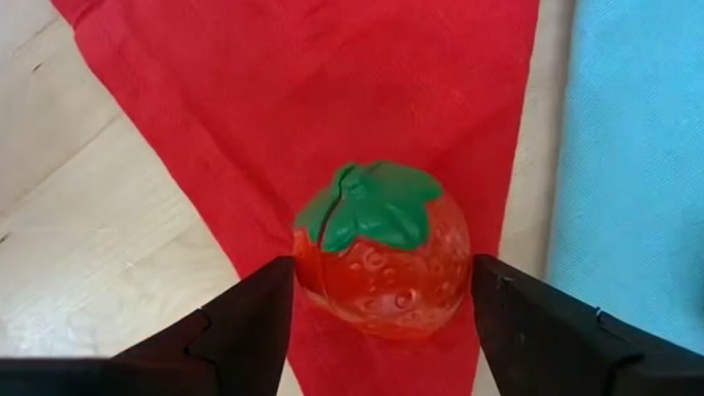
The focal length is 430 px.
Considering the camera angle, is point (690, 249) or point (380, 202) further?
point (690, 249)

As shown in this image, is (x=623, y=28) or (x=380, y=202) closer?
(x=380, y=202)

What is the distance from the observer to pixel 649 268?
0.389 ft

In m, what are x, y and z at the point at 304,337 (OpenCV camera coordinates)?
(-0.014, 0.042, 0.128)

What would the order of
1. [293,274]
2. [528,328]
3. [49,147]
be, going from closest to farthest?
[528,328] < [293,274] < [49,147]

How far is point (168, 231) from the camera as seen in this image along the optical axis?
136 millimetres

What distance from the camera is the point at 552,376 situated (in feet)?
0.207

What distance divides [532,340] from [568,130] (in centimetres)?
7.1

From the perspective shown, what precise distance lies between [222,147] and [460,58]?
0.075 meters

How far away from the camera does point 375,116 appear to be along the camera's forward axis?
125mm

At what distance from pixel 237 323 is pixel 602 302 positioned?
10.2 centimetres

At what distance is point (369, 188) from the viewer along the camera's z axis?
94 mm

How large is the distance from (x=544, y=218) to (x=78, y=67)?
0.155 metres

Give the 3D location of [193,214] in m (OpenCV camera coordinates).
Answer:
(-0.051, 0.005, 0.134)

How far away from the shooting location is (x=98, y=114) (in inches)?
5.41

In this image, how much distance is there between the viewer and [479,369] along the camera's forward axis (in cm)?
8.5

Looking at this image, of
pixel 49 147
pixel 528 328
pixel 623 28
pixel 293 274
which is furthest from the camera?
pixel 49 147

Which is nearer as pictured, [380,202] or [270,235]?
[380,202]

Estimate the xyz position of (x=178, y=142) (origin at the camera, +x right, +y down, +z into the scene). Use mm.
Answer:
(-55, -18, 132)

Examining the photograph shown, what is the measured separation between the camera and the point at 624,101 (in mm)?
118

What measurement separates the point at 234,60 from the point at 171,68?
0.068ft

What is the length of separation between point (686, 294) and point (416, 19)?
0.106 metres

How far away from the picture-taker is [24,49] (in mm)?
140
